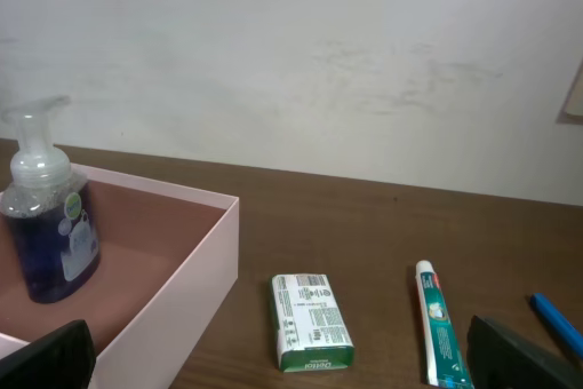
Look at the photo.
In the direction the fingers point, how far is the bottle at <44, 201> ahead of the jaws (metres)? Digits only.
0.196
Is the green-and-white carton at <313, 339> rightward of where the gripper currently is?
Yes.
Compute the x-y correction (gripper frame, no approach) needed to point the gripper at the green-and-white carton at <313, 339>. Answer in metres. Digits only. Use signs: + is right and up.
[0.031, -0.138]
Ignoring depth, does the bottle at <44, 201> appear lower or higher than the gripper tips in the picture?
Higher.
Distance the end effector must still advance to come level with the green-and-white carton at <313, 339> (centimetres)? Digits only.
14.2
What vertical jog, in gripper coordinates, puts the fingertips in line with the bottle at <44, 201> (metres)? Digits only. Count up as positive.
-0.049
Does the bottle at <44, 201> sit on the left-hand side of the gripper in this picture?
Yes.
